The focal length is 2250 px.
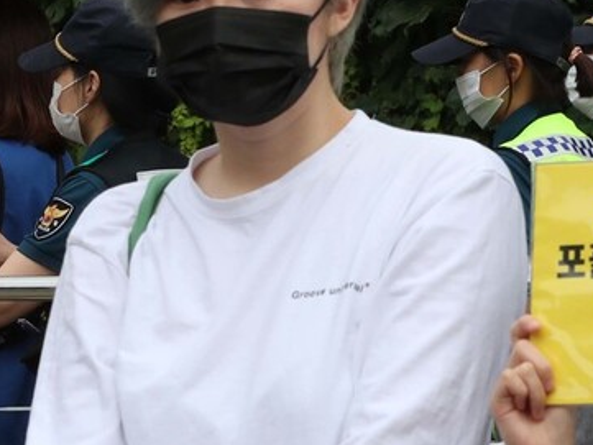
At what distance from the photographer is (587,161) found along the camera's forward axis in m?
2.64

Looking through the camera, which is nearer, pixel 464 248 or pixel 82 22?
pixel 464 248

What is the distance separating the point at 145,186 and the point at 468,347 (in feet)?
1.89

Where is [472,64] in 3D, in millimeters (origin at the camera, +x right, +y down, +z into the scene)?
(444, -399, 5720)

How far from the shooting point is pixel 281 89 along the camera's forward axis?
2.88m

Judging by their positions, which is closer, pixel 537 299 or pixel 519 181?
pixel 537 299

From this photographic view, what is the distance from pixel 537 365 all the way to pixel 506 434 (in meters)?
0.10

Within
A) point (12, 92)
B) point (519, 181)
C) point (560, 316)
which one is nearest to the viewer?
point (560, 316)

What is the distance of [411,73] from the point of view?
744 centimetres

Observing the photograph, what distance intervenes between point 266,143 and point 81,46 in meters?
2.24

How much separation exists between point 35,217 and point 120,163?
643mm

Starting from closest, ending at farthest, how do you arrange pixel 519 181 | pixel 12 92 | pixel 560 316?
pixel 560 316
pixel 519 181
pixel 12 92

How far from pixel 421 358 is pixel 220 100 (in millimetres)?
438

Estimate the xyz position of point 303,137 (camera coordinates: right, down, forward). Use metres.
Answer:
(0.01, -0.11, 2.93)

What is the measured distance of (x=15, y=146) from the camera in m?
5.63

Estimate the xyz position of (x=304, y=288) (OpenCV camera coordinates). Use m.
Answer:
(0.01, 0.08, 2.79)

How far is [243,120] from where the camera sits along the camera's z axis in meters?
2.89

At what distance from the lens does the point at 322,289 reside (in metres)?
2.78

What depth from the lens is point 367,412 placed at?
8.80ft

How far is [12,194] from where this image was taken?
556 cm

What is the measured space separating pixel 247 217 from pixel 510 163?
6.40ft

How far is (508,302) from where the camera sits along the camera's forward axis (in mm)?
2832
